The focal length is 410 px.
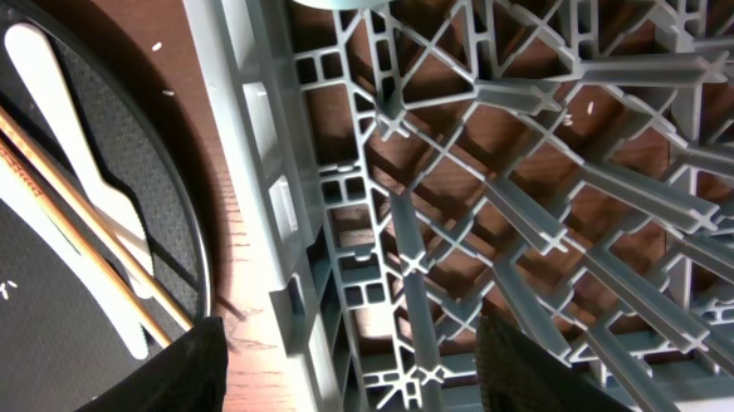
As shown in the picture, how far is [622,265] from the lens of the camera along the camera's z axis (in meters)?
0.21

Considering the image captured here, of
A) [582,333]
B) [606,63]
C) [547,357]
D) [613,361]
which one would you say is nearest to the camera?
[547,357]

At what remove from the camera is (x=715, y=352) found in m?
0.22

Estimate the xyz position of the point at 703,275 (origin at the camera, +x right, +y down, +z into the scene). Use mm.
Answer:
(196, 41, 245)

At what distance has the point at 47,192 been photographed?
23.6 centimetres

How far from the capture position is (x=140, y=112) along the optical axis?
0.22 meters

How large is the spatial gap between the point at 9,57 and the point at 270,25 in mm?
159

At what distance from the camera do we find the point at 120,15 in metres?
0.21

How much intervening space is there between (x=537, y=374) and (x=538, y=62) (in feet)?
0.61

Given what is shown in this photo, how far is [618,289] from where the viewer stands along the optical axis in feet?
0.67

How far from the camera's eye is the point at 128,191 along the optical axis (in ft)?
0.78

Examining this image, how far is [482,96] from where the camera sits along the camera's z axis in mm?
206

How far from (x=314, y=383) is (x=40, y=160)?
205 millimetres

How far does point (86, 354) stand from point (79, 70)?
195 millimetres

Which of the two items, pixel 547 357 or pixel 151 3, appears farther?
pixel 151 3

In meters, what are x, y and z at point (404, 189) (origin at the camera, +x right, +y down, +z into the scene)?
(0.021, -0.010, 0.239)

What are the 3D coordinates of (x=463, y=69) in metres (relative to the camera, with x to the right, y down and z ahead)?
(0.048, -0.068, 0.205)

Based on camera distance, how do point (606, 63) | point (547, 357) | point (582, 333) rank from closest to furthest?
point (547, 357) < point (606, 63) < point (582, 333)

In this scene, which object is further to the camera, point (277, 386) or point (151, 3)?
point (277, 386)

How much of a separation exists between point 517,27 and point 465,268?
0.14 m

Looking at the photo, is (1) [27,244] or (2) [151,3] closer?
(2) [151,3]

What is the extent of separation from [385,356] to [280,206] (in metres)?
0.16

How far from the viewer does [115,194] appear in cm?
23.6
